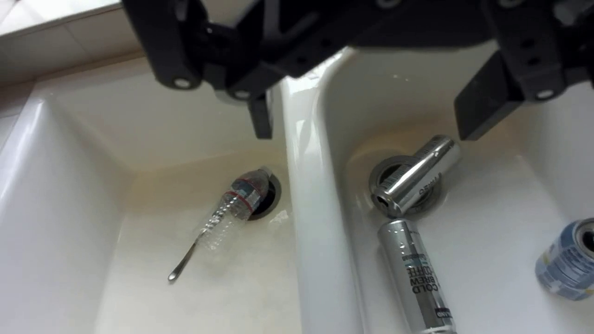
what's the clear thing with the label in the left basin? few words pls a plastic bottle
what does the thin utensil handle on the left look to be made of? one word metal
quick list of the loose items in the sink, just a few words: bottle, utensil, three cans
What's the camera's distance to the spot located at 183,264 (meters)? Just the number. 0.324
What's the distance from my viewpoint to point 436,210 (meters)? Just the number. 0.284
